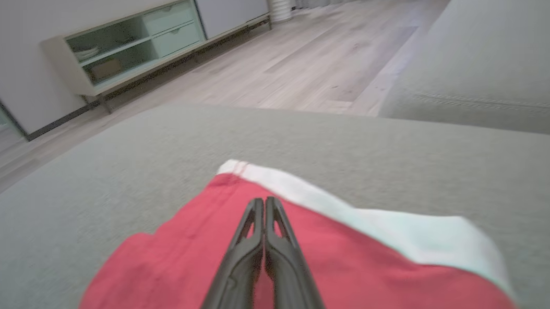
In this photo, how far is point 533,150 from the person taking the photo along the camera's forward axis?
198mm

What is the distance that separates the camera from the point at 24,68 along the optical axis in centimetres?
151.8

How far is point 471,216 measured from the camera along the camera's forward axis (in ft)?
0.483

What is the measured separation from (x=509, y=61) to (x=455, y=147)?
0.862 ft

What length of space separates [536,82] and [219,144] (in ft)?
1.296

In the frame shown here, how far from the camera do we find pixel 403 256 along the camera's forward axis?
108mm

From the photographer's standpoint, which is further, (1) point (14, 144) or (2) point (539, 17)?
(1) point (14, 144)

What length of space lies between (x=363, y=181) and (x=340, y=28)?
7.797ft

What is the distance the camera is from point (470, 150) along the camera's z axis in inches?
8.21

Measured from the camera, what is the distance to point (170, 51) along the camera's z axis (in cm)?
194.9

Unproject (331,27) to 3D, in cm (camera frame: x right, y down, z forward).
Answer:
(48.3, -108.8, 236.5)

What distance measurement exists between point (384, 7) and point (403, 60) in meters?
1.568

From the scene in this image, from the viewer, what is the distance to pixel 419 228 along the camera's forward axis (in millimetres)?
117

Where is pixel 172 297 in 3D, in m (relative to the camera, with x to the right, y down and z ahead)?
(-0.042, 0.058, 0.096)

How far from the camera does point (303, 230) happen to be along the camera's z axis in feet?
0.390

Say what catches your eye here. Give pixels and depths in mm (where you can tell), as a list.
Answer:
- folded red garment [162, 268]
- grey cushion [83, 185]: 273 mm

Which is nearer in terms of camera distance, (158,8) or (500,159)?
(500,159)

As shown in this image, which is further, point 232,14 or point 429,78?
point 232,14
